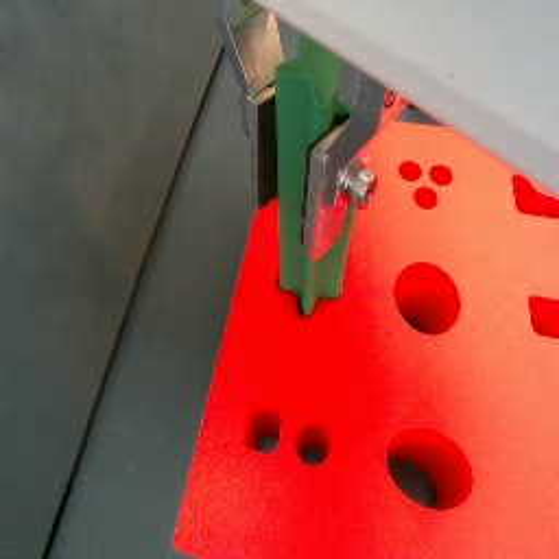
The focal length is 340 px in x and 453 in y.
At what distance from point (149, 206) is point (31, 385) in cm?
13.2

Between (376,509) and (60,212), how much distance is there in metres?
0.24

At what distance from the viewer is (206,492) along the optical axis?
0.16m

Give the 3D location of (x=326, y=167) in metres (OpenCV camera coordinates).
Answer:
(0.018, -0.028, 0.113)

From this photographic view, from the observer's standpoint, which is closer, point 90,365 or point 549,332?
point 549,332

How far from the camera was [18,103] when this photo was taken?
0.23 metres

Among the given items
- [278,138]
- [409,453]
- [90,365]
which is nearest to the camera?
[278,138]

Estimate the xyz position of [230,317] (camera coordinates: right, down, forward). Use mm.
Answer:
(-24, 15, 192)

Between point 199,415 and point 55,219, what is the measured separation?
0.14 metres

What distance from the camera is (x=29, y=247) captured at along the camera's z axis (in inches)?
8.60

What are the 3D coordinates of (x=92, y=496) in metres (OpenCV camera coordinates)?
(-0.111, 0.099, 0.208)

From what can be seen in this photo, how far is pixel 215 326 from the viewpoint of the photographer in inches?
9.87

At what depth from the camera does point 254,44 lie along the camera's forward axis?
120mm

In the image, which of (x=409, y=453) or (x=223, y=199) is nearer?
(x=409, y=453)

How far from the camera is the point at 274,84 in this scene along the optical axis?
12.8 centimetres

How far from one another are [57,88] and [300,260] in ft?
0.70

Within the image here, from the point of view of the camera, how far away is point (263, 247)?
8.27 inches

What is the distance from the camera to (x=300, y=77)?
0.12m

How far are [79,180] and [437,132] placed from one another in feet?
0.85

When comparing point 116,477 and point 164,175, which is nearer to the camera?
point 116,477

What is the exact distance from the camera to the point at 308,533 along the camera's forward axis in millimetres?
147

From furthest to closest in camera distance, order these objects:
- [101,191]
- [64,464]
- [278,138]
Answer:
[101,191], [64,464], [278,138]

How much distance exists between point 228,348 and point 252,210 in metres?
0.13
